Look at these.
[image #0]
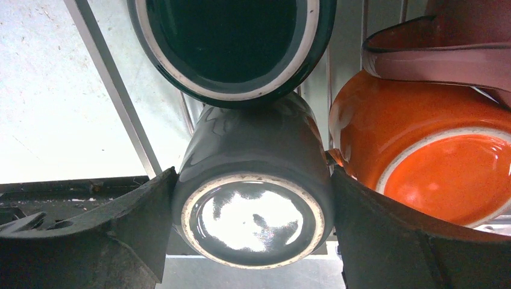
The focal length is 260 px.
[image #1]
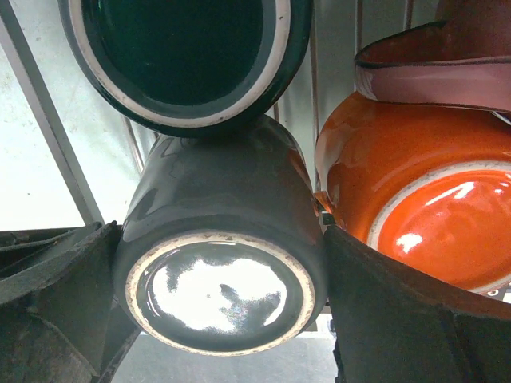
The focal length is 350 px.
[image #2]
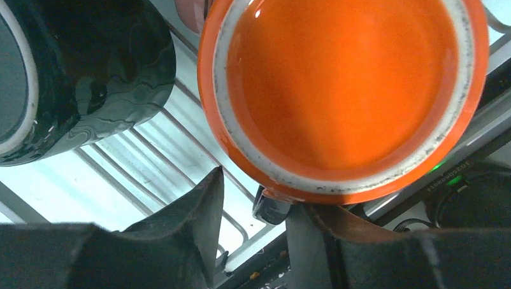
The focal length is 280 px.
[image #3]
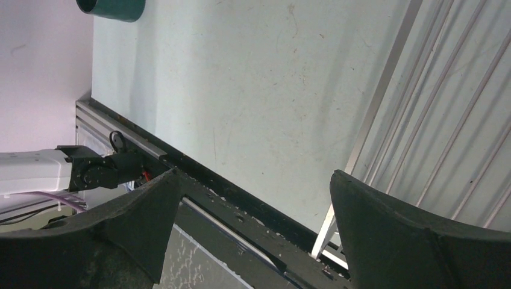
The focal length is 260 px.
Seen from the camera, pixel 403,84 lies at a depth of 0.27 m.
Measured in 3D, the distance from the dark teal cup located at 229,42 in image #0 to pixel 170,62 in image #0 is 0.03 m.
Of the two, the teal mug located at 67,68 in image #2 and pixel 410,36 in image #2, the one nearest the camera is pixel 410,36 in image #2.
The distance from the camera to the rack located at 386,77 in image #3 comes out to 0.28 m.
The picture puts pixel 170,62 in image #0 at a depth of 0.11 m.
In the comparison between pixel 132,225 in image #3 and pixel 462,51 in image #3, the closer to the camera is pixel 132,225 in image #3.
